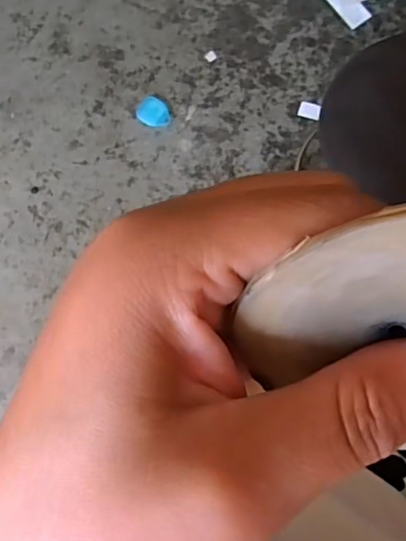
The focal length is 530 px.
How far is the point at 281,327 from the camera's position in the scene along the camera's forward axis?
0.367ft

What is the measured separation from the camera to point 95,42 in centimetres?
135.9

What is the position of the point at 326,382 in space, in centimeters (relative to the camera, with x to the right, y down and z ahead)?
(2.3, 2.1, 10.6)

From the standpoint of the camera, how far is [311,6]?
4.505 feet

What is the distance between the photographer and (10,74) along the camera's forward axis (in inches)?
52.79

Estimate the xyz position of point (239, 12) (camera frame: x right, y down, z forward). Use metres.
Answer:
(0.088, -0.655, 1.364)

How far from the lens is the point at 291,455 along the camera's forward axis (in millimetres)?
97

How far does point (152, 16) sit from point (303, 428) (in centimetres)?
144.7

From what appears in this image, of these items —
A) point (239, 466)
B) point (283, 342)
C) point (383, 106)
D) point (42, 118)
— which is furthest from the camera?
point (42, 118)

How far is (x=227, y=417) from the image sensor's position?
3.94 inches

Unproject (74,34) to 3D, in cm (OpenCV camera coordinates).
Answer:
(-33.8, -62.2, 135.4)

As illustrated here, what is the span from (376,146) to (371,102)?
0.071m

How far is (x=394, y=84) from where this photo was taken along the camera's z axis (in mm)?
870

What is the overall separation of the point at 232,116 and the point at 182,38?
0.811 feet

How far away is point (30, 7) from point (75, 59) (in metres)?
0.196

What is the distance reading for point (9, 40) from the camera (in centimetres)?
134.7

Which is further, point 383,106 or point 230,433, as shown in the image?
point 383,106

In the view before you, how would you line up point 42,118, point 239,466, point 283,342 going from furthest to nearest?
point 42,118, point 283,342, point 239,466

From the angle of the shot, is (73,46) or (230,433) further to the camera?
(73,46)

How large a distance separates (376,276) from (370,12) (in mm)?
1454

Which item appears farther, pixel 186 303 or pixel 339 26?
pixel 339 26

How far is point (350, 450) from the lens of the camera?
3.94 inches
